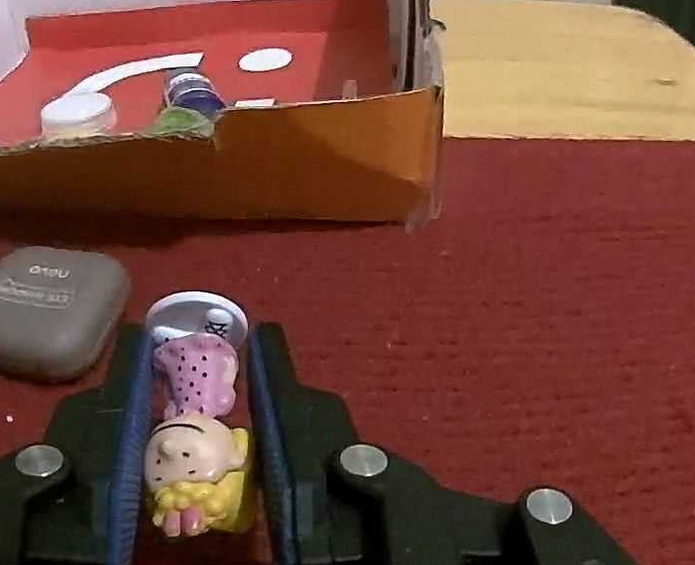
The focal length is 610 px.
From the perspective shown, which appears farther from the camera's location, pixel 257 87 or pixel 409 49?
pixel 257 87

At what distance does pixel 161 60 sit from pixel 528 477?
1.077 ft

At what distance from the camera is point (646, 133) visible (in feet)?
0.977

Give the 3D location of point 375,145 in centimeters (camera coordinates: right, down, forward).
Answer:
(1.0, -4.5, 19.9)

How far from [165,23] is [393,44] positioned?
0.153 meters

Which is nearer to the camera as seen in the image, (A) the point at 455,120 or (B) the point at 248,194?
(B) the point at 248,194

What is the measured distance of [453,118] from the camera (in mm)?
305

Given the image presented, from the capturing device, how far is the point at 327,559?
0.225ft

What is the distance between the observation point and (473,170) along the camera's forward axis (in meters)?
0.260

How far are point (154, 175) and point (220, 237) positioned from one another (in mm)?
36

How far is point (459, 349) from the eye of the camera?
18.4cm

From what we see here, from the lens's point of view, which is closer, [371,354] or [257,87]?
[371,354]

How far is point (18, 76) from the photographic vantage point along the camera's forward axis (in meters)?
0.350

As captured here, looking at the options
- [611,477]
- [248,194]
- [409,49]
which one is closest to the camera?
[611,477]

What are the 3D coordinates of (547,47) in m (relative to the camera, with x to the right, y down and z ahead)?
(0.148, -0.156, 0.394)

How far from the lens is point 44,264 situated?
0.181m

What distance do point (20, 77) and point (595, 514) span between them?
1.316ft

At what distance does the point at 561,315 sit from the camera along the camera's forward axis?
0.634 ft

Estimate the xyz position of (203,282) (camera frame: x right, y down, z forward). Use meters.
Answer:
(-0.049, 0.000, 0.204)

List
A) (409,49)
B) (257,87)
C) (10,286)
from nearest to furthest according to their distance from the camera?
(10,286) < (409,49) < (257,87)

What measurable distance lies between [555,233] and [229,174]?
0.125 meters

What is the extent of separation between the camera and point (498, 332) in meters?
0.189

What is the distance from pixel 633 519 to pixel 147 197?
192 mm
